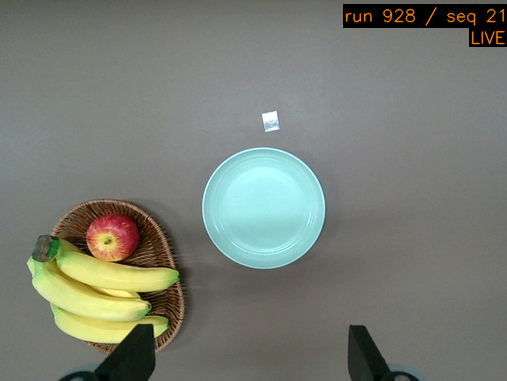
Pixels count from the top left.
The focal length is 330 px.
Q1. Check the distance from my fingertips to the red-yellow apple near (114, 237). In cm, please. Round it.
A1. 41 cm

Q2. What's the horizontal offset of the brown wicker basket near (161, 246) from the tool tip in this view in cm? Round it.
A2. 18 cm left

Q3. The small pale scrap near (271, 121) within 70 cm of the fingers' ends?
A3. yep

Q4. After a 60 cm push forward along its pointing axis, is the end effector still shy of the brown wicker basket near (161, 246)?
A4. nope

